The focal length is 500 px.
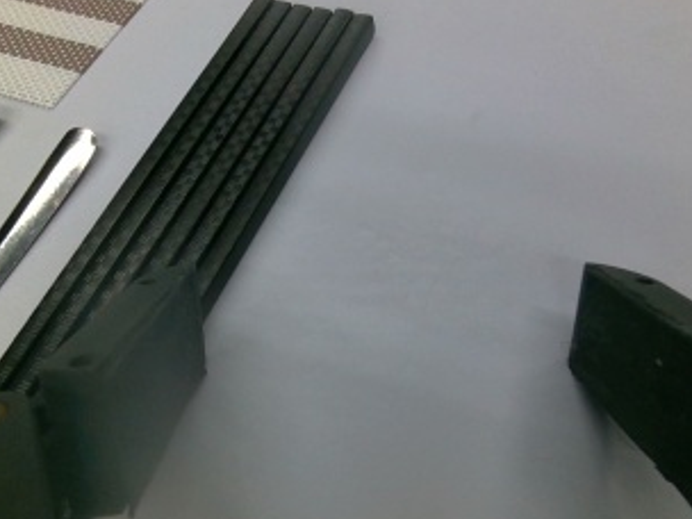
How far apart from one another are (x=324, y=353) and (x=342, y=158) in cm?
5.2

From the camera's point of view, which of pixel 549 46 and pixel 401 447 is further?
pixel 549 46

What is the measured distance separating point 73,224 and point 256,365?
59 mm

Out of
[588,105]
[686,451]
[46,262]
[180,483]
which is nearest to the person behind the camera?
[686,451]

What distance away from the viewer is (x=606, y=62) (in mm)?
146

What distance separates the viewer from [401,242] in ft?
0.382

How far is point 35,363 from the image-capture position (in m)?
0.097

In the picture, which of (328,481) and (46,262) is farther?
(46,262)

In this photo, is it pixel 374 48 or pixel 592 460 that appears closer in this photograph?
pixel 592 460

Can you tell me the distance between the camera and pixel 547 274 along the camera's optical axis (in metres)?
0.113

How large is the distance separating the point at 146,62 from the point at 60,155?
0.134 ft

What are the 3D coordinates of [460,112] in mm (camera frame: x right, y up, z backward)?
(32, 40, -136)

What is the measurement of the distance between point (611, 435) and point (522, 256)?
0.041m

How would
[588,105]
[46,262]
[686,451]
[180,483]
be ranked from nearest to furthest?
1. [686,451]
2. [180,483]
3. [46,262]
4. [588,105]

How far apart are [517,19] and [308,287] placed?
0.368 feet

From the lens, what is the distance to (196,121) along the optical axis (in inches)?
5.02

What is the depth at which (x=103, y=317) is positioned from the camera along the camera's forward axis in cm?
6.9

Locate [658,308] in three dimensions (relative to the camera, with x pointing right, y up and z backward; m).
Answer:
(0.045, -0.007, -0.071)

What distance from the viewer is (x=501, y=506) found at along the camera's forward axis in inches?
3.53

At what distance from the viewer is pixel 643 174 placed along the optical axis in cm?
12.6

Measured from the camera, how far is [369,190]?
0.124 meters

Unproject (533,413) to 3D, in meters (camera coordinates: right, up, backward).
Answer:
(0.037, -0.030, -0.098)

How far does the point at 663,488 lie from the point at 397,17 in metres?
0.142
